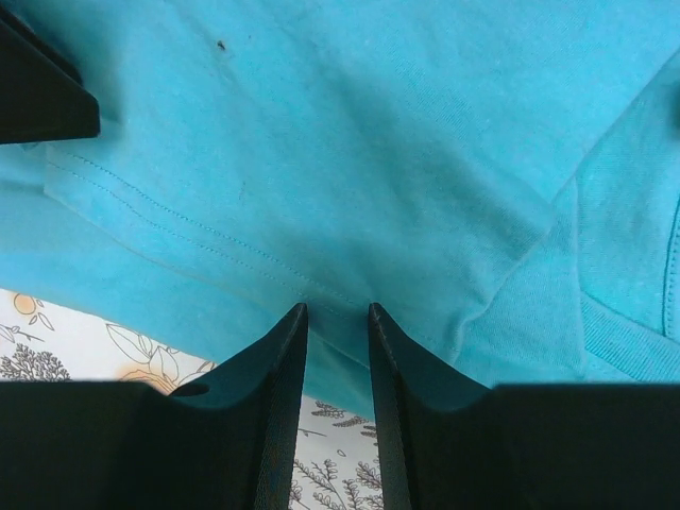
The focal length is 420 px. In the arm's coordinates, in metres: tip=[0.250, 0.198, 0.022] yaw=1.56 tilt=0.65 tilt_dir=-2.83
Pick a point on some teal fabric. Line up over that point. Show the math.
Teal fabric: pixel (457, 164)
Going straight down, the gripper lands at: (339, 308)
Gap right in the image ≈ 0.038 m
Gap up in the image ≈ 0.052 m
Image right, in the arm's axes = (cos(yaw), sin(yaw)) = (cos(1.56), sin(1.56)) = (0.011, 1.000)
Image up, in the arm's axes = (-sin(yaw), cos(yaw)) = (-1.000, 0.011)
Move = gap right * image right + gap up * image up = 0.038 * (0.011, 1.000) + 0.052 * (-1.000, 0.011) = (-0.052, 0.039) m
New position = tip + move = (0.250, 0.198) + (-0.052, 0.039) = (0.198, 0.237) m
Length of the move = sqrt((-0.052)^2 + 0.039^2) = 0.065 m
Lined up before moving (within 0.02 m)? 0.065 >= 0.02, so no
